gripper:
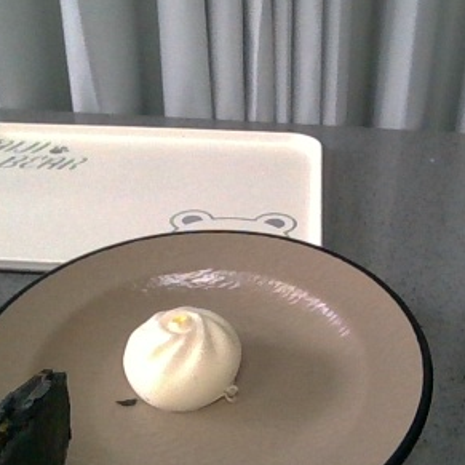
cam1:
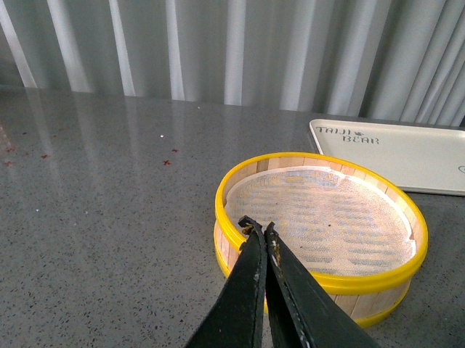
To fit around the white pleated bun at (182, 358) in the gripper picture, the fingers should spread 5.6 cm.
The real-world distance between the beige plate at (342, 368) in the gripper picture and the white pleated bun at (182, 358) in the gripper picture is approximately 8.4 cm.
